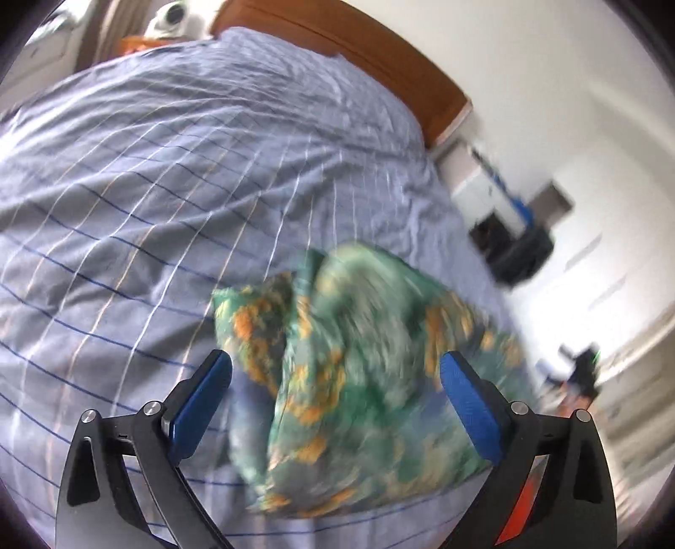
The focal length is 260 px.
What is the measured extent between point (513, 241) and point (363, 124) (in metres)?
1.535

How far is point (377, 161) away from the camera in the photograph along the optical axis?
2.745ft

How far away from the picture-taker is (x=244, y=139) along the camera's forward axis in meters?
0.431

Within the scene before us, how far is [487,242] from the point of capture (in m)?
2.044

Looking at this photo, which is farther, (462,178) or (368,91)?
(462,178)

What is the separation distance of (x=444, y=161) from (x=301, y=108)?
1508 mm

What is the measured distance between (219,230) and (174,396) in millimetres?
258

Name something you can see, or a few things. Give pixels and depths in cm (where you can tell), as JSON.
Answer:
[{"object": "dark bag", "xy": [519, 249], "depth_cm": 170.1}, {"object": "brown wooden headboard", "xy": [359, 47]}, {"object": "blue checked bed cover", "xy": [169, 190], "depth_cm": 26.8}]

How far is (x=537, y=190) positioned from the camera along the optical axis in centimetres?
206.1

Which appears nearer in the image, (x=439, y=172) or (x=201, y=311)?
(x=201, y=311)

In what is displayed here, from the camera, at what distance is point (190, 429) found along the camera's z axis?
0.210ft

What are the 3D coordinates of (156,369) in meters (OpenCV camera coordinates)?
(-0.154, 0.076, 0.176)

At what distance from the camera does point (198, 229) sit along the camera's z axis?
0.272 metres

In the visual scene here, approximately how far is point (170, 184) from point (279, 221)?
166mm

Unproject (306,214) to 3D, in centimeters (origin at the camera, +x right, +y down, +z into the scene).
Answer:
(-4.8, -10.8, 41.7)

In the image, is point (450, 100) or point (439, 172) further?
point (439, 172)

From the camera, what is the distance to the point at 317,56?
1.037 m

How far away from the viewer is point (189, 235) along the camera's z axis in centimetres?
26.2
